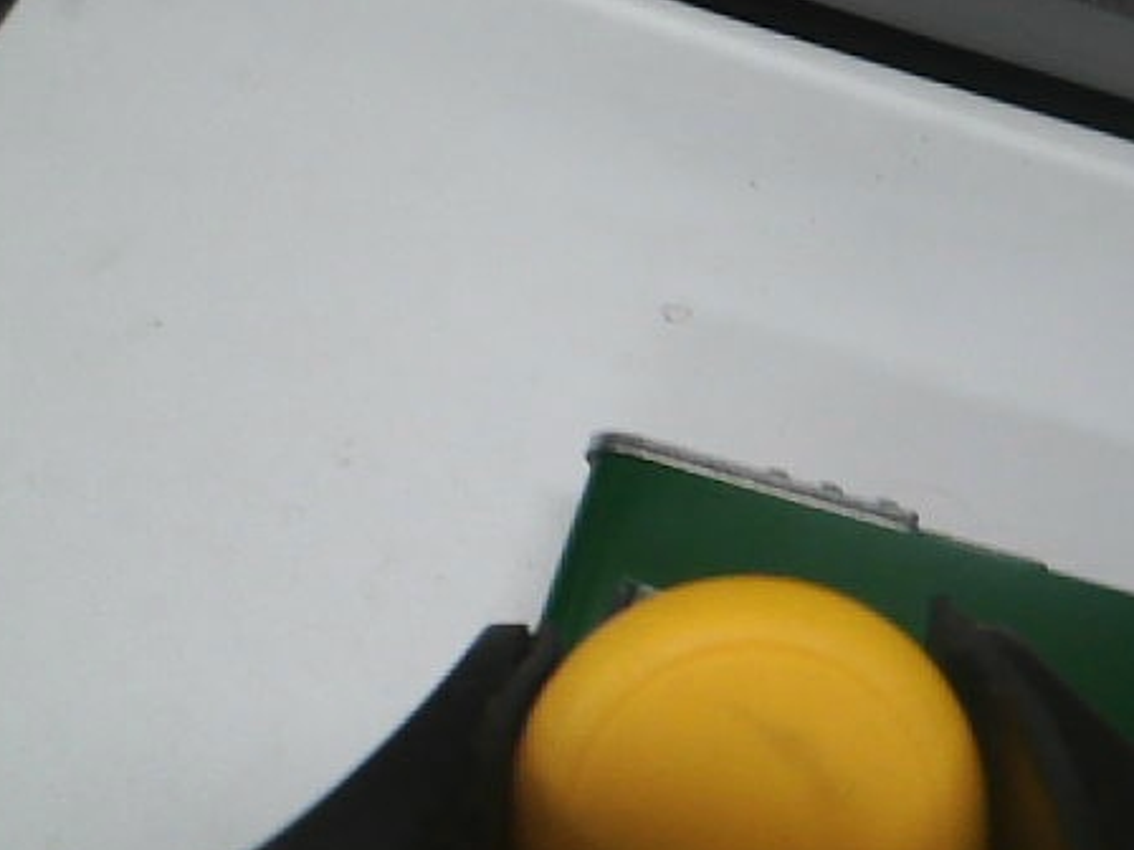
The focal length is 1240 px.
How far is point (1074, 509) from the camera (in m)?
0.377
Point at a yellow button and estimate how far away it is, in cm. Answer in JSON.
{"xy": [753, 805], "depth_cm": 9.6}
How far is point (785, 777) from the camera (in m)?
0.097
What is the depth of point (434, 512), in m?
0.352
